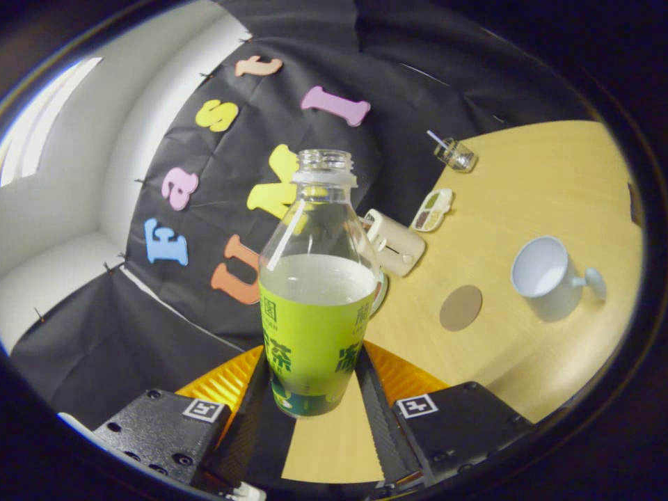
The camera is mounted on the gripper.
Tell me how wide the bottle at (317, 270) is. Approximately 0.056 meters.
